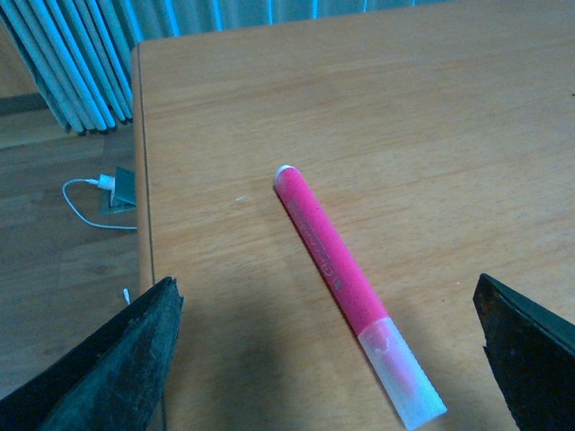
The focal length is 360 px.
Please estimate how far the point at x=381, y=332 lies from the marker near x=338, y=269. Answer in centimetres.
3.1 cm.
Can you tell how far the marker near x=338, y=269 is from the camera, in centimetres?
15.3 cm.
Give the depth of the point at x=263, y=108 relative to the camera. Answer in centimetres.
26.2 cm.
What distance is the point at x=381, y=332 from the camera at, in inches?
5.3 in.
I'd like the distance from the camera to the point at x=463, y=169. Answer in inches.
8.4 in.
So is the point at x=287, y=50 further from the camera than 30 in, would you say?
No.
